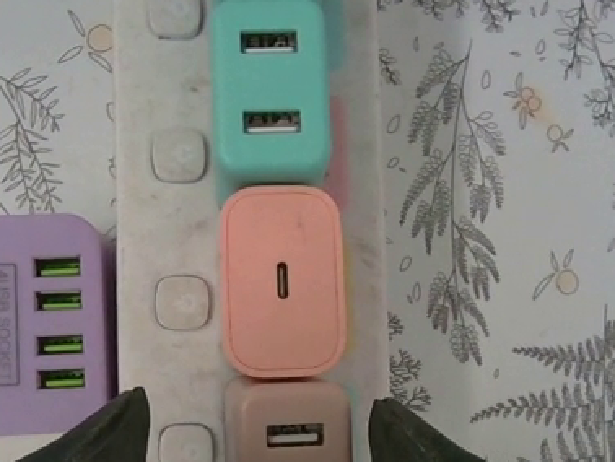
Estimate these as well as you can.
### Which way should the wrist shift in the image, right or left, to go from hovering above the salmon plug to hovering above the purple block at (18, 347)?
left

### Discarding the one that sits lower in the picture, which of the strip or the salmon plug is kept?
the salmon plug

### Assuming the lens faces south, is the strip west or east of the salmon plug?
east

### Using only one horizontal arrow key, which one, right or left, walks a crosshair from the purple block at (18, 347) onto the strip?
right

